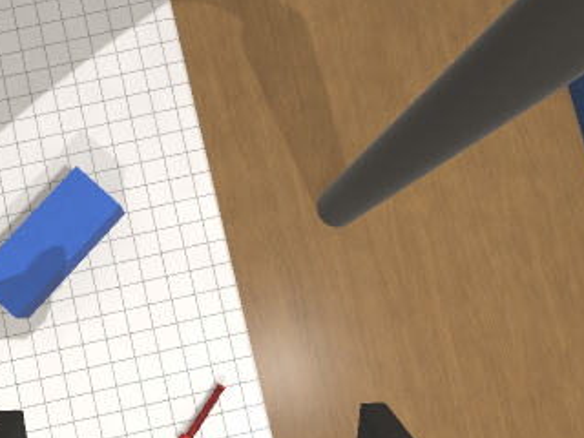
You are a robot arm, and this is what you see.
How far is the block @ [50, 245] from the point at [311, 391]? 1000 millimeters.
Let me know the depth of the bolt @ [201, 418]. 352 millimeters.
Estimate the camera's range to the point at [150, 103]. 389 millimeters.
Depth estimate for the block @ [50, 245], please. 335 millimeters.
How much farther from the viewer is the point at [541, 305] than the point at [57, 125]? 995 millimeters.
